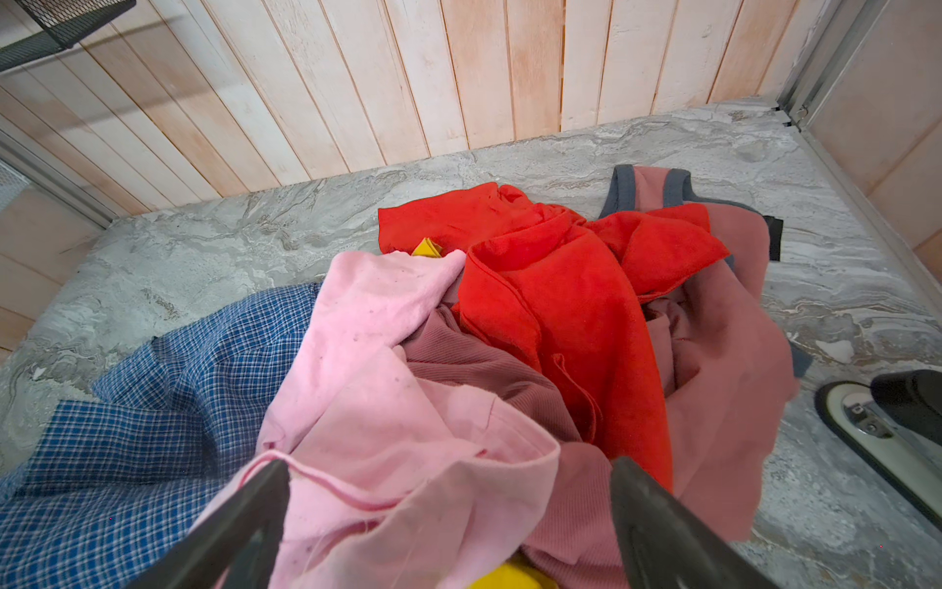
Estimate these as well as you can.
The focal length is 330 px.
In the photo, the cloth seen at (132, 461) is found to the left of the gripper.
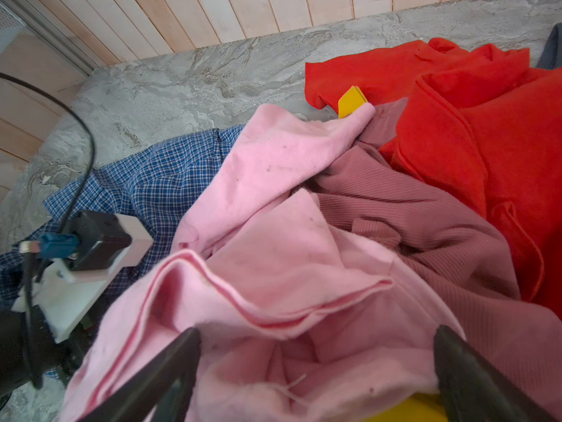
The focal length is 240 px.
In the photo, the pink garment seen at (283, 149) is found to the left of the gripper.
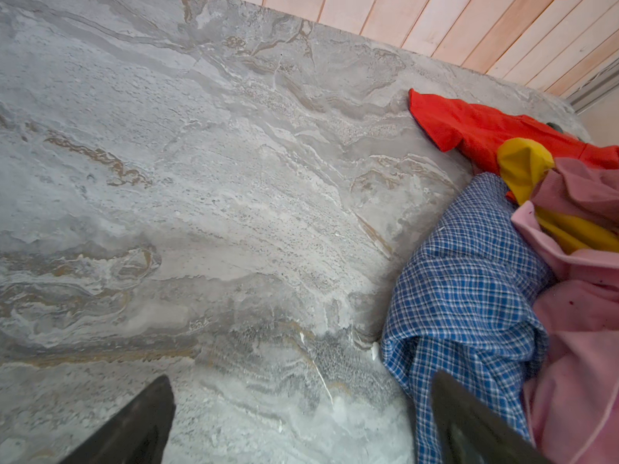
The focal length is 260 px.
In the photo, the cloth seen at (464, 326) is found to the right of the gripper.
